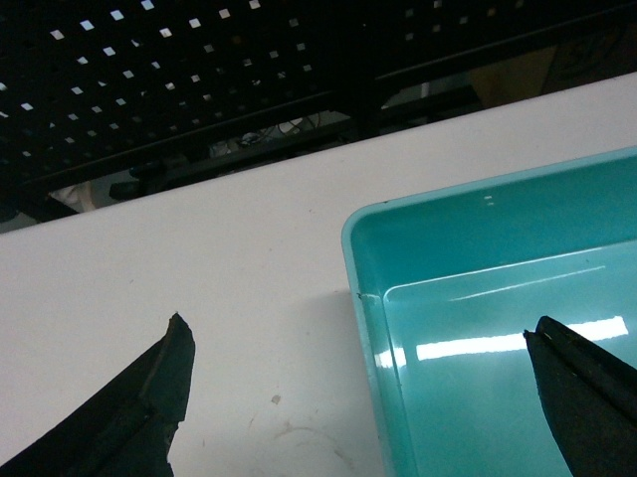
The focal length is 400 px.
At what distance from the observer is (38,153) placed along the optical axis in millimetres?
603

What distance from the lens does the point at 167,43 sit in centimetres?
47.5

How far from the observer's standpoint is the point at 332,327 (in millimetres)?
264

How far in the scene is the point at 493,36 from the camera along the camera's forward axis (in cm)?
54.3

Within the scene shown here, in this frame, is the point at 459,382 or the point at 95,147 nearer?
the point at 459,382

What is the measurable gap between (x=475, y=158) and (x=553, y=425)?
23.8 cm

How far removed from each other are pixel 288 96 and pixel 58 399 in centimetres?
48.3

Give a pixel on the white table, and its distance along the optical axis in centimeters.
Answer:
(198, 259), 31.1 centimeters

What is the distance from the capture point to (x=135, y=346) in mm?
292

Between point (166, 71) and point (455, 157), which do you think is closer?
point (455, 157)

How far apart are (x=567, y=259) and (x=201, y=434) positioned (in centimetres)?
25.4

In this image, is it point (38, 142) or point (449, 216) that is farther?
point (38, 142)

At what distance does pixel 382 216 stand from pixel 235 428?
0.168 m

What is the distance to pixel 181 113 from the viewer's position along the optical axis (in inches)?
23.30

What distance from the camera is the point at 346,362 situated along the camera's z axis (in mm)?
253

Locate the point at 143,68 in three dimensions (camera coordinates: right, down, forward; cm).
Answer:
(-22.8, -22.3, 49.6)

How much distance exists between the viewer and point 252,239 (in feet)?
1.010

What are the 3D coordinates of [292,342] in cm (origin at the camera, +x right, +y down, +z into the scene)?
(-2.4, 6.2, 26.6)
